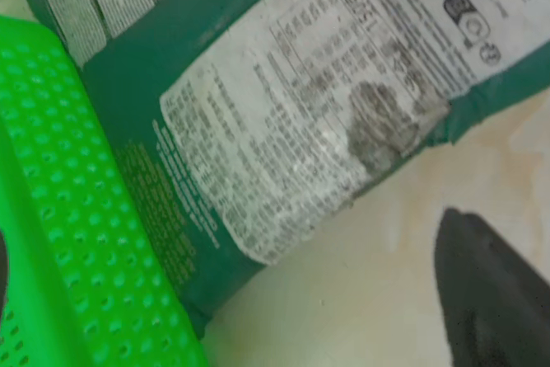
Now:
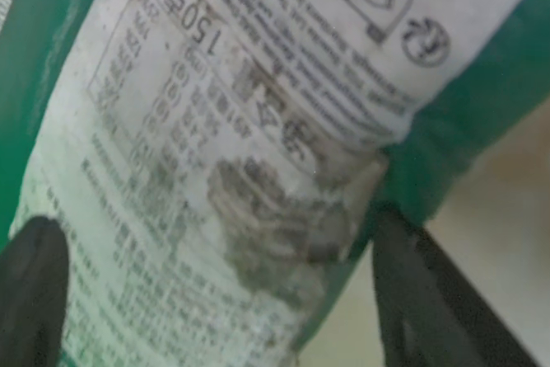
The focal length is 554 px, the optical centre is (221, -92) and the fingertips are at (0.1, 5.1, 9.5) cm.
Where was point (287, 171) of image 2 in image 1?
[402, 94]
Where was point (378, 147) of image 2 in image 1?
[449, 98]
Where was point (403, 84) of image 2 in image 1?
[475, 69]
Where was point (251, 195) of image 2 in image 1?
[376, 101]
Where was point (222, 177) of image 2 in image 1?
[361, 89]
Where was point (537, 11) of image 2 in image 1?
[533, 61]
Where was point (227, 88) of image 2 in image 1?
[376, 48]
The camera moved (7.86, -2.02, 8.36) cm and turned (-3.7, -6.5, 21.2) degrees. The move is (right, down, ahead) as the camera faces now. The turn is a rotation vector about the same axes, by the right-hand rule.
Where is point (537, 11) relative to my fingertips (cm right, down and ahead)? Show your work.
In image 1: (533, 61)
Lens distortion: small, but non-square pixels can throw off triangulation
Depth by eye ≈ 7.6 cm
Right of the camera = (x − centre x) × depth / focal length = (537 − 221) × 7.6 / 554 = 4.3 cm
Down from the camera = (y − centre y) × depth / focal length = (11 − (-92)) × 7.6 / 554 = 1.4 cm
Offset = (right, down, depth) − fingertips = (4.3, 1.4, 7.6) − (0.1, 5.1, 9.5) = (4.2, -3.7, -1.9) cm
Between the fingers? no
